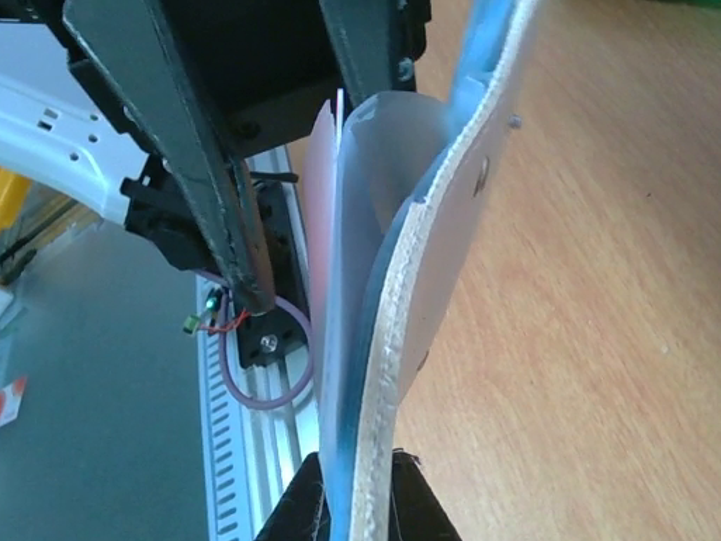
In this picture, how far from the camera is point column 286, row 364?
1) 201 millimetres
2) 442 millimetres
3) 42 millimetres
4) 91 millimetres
2)
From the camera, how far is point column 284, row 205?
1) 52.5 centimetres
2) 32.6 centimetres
1)
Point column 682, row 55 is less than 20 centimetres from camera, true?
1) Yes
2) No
2)
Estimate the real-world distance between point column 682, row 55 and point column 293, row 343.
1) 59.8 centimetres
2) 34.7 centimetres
2)
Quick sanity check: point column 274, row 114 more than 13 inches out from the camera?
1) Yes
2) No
2)
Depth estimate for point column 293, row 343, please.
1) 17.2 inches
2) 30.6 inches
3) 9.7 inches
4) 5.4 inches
1)
